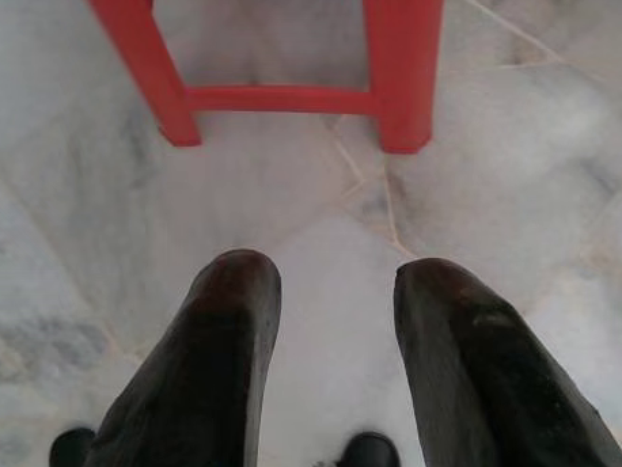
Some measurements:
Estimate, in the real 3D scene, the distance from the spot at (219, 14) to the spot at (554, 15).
43.5 centimeters
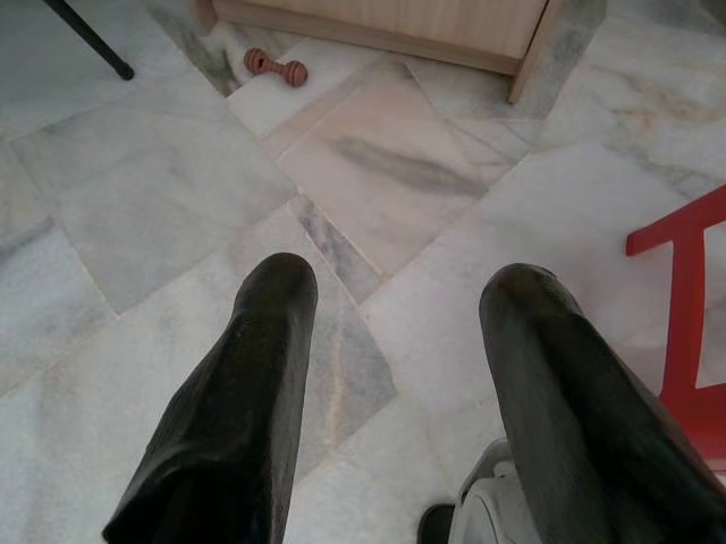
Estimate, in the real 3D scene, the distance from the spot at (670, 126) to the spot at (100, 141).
96.2 centimeters
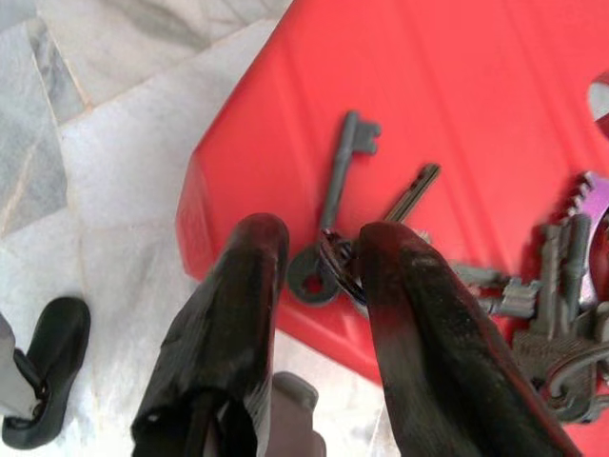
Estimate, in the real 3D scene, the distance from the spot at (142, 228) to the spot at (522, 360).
55.0 centimeters
